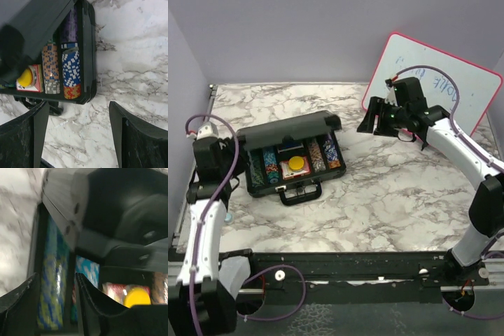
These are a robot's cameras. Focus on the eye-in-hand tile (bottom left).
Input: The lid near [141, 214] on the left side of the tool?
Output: no
